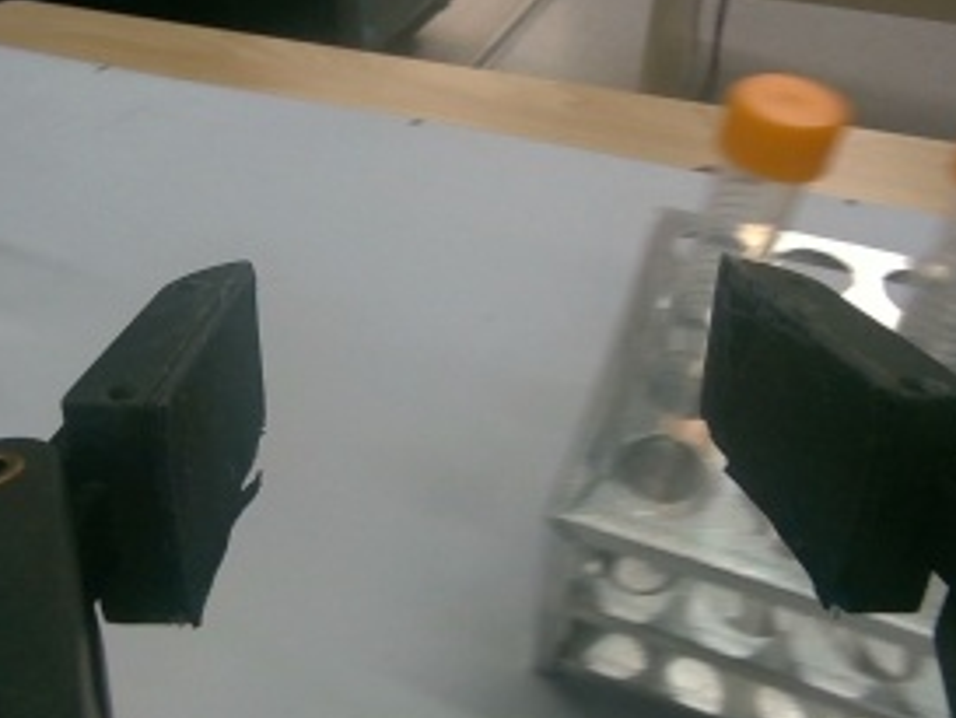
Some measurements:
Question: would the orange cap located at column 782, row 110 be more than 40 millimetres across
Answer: no

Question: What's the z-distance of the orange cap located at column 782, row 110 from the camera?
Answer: around 133 millimetres

